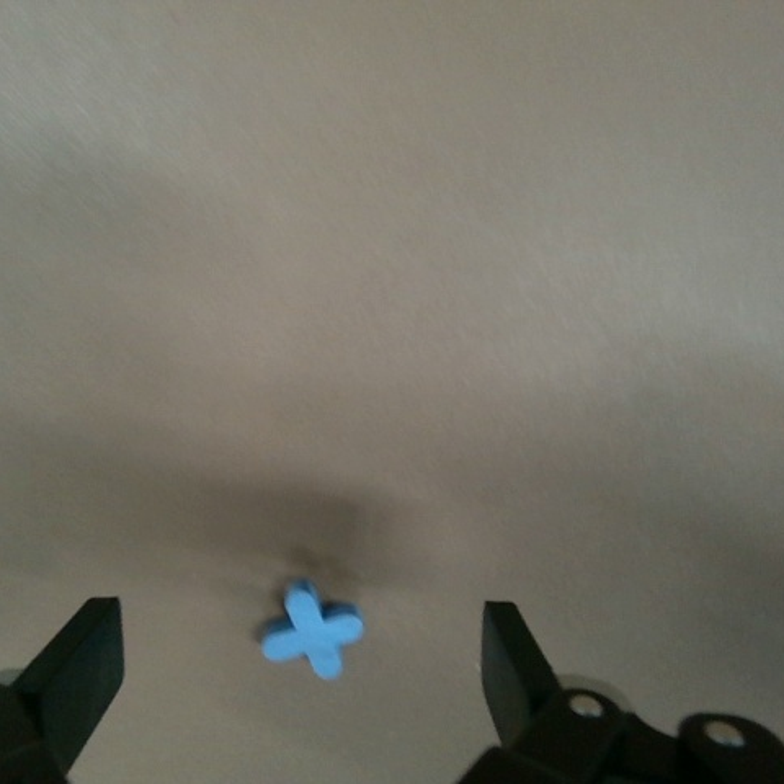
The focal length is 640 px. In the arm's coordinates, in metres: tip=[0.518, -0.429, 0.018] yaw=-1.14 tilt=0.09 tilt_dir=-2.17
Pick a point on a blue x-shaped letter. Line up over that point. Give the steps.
Blue x-shaped letter: at (309, 628)
Spot straight below the gripper: (302, 610)
Offset right in the picture: about 0.002 m
Offset up in the picture: about -0.006 m
Picture right, in the arm's axes = (cos(yaw), sin(yaw)) = (cos(-1.14), sin(-1.14)) = (0.418, -0.909)
Picture up, in the arm's axes = (-sin(yaw), cos(yaw)) = (0.909, 0.418)
Move = offset right * picture right + offset up * picture up = 0.002 * (0.418, -0.909) + (-0.006) * (0.909, 0.418) = (-0.005, -0.004) m
Target = tip + move = (0.518, -0.429) + (-0.005, -0.004) = (0.513, -0.433) m
Distance to move = sqrt((-0.005)^2 + (-0.004)^2) = 0.006 m
Lined up before the move (within 0.02 m)? 0.006 < 0.02, so yes
